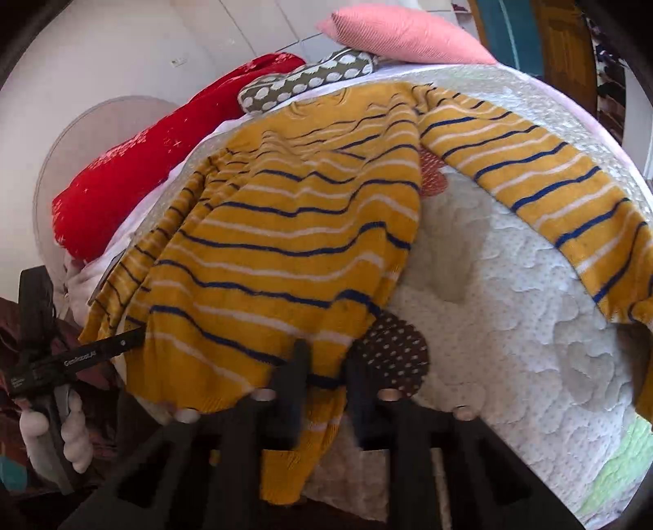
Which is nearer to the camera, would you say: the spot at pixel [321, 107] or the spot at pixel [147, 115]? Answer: spot at pixel [321, 107]
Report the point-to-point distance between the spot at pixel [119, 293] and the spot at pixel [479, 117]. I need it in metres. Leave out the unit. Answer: 0.526
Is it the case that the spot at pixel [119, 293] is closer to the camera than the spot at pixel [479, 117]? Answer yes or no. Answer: no
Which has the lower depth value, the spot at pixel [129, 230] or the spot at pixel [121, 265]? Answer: spot at pixel [121, 265]
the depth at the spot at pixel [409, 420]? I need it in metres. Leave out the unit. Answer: 0.065
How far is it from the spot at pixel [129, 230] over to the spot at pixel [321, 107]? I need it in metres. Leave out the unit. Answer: 0.539
